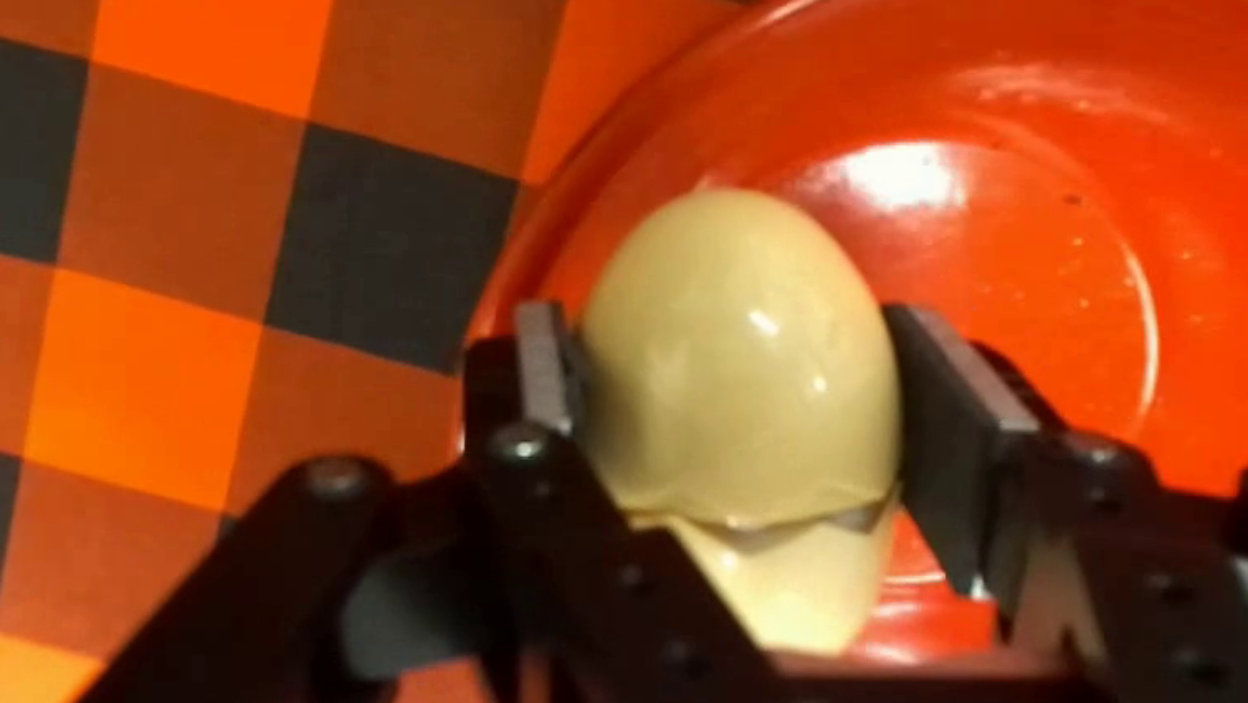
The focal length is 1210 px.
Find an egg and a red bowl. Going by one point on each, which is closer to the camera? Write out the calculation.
Egg: at (741, 424), depth: about 14.7 cm
Red bowl: at (1138, 143), depth: about 20.3 cm
Comparison: 14.7 < 20.3
Closer: egg
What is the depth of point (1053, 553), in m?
0.111
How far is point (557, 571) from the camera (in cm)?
10.0
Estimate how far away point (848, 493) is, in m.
0.150
